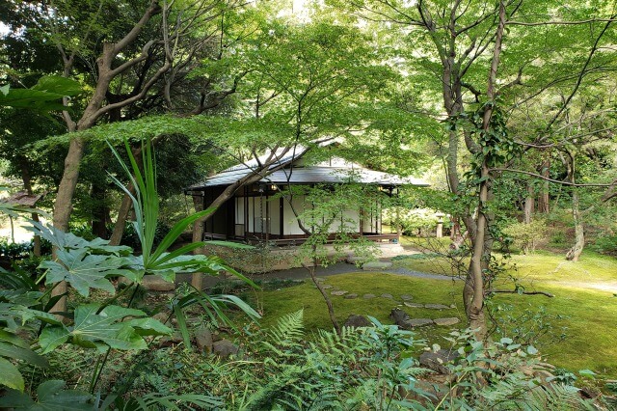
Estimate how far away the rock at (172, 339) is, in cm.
417.2
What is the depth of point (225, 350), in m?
4.723
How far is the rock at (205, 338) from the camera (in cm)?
485.9
